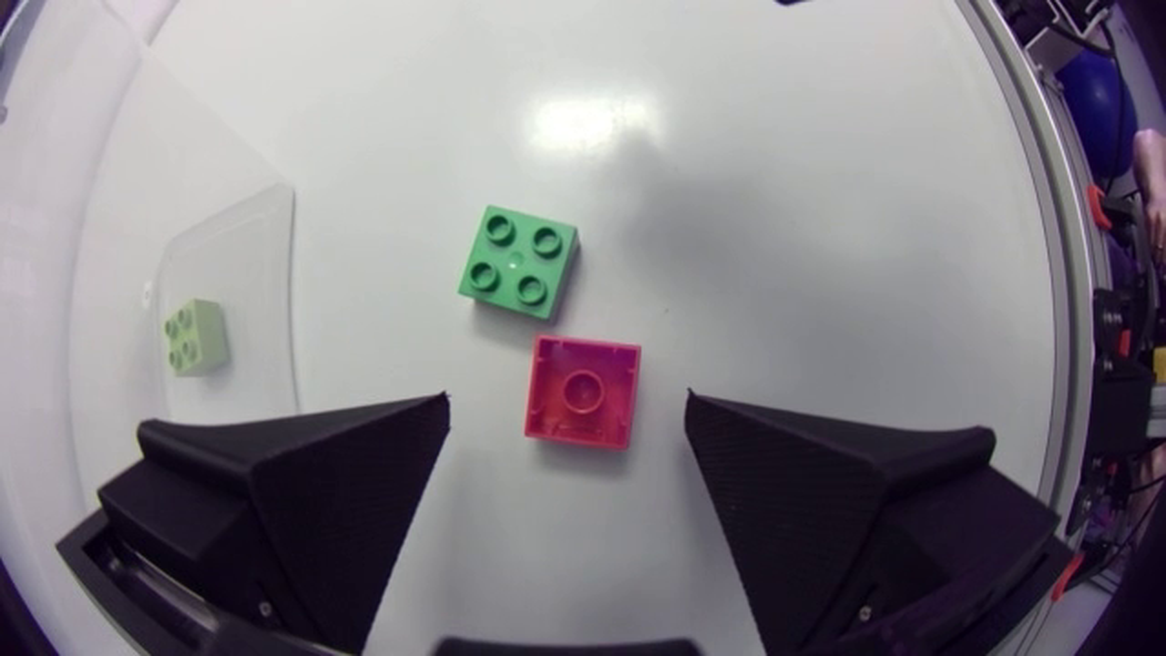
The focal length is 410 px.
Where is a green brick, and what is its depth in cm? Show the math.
Location: (520, 259)
Edges: (471, 247), (565, 275)
Apparent size = sqrt((565 - 471)^2 + (275 - 247)^2) = 98 px
Actual size: about 3.2 cm
Depth = focal length * actual size / apparent size = 410 * 3.2 / 98 = 13.4 cm
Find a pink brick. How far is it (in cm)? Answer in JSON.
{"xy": [583, 387], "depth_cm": 12.4}
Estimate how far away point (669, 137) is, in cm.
15.2
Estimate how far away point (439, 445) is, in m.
0.107
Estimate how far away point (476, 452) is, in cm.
14.2
